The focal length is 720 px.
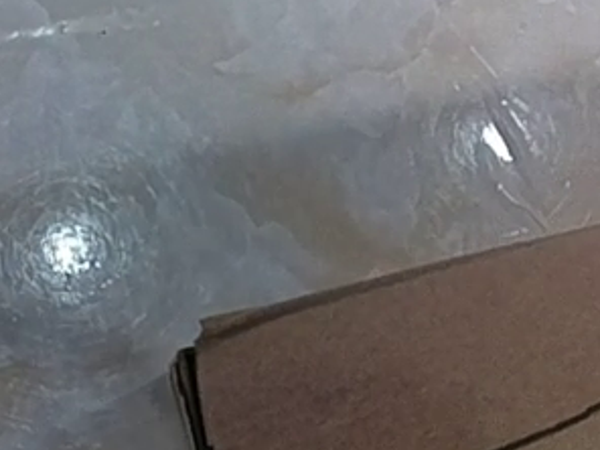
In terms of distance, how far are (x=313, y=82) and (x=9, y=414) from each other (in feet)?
0.446

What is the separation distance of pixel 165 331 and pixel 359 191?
0.235 feet

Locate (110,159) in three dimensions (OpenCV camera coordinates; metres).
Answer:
(-0.056, -0.019, 0.206)

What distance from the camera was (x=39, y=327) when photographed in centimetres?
19.3

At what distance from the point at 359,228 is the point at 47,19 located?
118 millimetres

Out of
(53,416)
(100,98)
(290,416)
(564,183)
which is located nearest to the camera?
(290,416)

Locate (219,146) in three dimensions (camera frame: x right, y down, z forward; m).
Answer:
(-0.024, -0.023, 0.213)

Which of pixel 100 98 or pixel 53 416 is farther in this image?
pixel 100 98

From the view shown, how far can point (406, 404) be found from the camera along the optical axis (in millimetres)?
90

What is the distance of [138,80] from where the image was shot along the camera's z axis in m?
0.213

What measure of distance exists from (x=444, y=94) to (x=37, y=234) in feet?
0.445

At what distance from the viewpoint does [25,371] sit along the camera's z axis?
0.190 m

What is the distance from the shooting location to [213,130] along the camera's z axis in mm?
214

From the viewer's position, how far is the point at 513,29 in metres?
0.240

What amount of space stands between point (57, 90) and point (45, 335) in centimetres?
7.5

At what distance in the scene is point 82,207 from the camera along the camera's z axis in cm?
20.2

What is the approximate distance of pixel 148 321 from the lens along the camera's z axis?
199mm

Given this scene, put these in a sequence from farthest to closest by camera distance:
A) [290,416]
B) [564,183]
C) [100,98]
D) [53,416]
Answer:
[564,183]
[100,98]
[53,416]
[290,416]

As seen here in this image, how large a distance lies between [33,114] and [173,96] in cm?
4.3

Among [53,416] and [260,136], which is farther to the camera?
[260,136]

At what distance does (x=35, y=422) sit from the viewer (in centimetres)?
18.7

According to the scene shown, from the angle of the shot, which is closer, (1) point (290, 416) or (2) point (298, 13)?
(1) point (290, 416)

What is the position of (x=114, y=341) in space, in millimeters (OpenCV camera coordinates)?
(-52, 34, 196)
